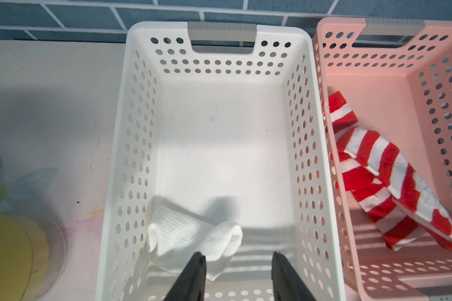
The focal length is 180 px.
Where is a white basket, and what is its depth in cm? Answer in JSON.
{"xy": [215, 117], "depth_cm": 26.9}
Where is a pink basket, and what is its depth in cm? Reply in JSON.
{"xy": [417, 91], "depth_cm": 29.1}
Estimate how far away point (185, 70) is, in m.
0.26
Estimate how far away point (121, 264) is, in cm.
17.0
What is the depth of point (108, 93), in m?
0.27
